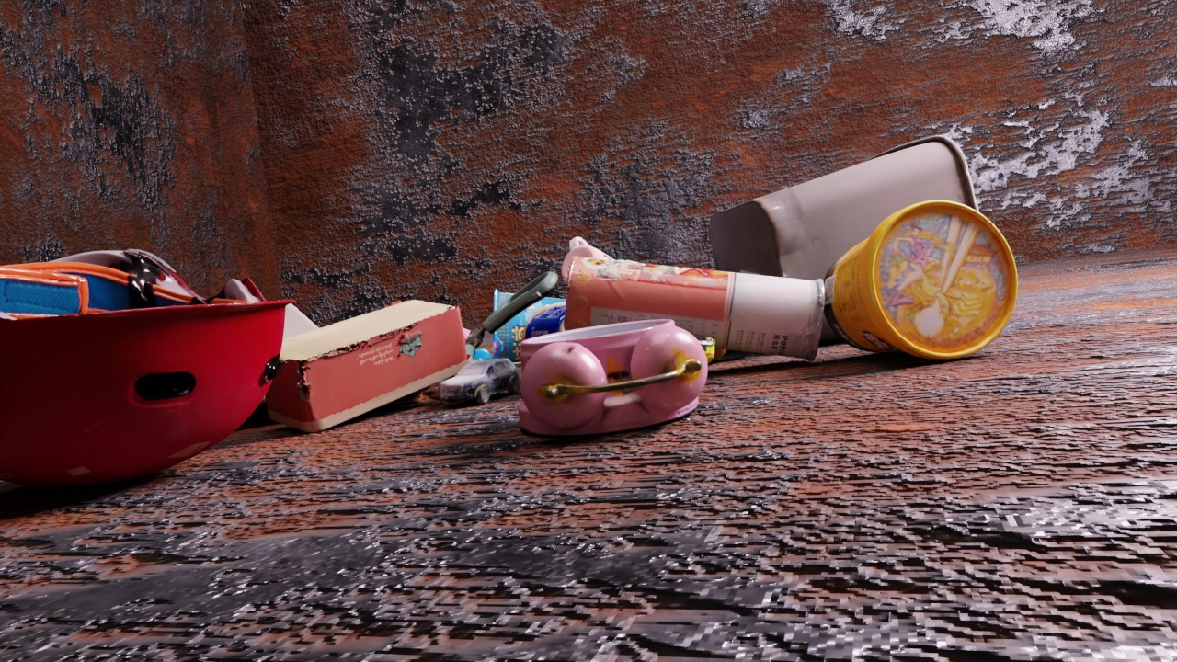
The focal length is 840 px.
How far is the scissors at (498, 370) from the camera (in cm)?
85.0
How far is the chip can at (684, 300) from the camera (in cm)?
72.9
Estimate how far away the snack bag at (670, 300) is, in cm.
94.0
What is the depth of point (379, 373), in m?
0.69
